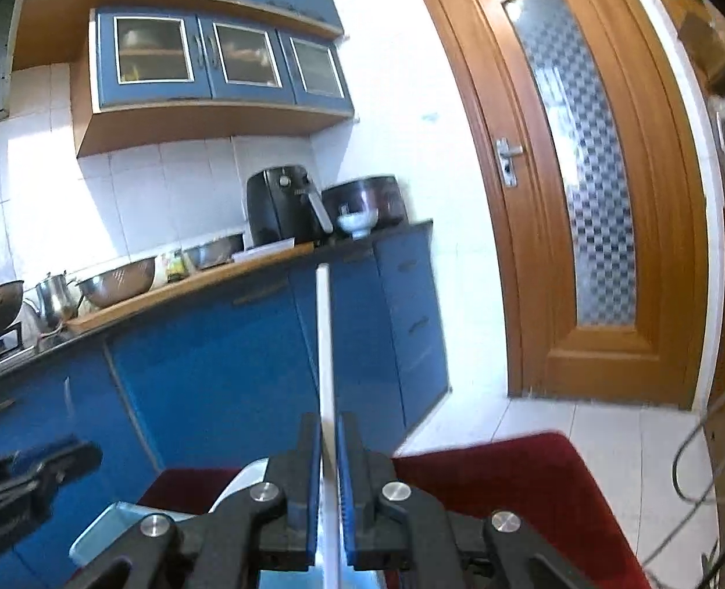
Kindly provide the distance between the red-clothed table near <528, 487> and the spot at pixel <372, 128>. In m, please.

1.518 m.

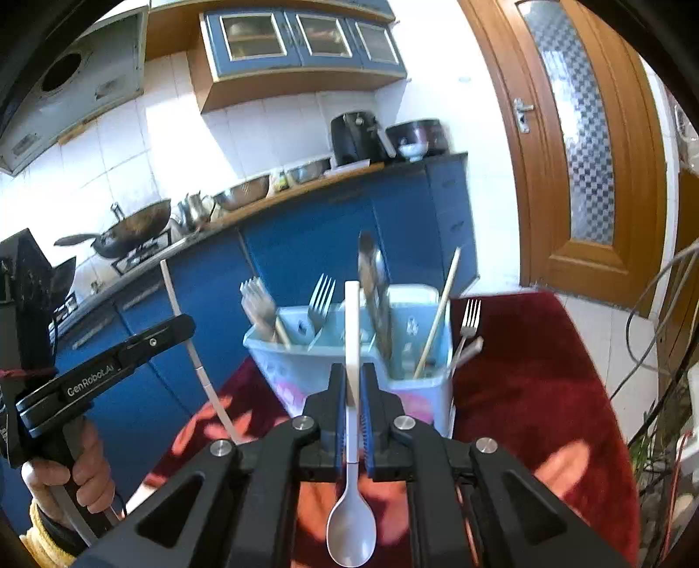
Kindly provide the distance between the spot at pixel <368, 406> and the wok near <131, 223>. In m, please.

0.811 m.

